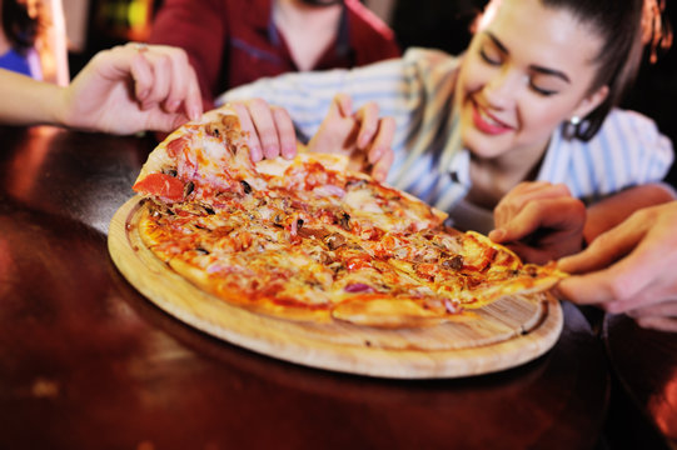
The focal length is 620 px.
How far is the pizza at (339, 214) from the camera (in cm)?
48.5
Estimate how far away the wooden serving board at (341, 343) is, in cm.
36.6
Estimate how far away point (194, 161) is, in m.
0.53
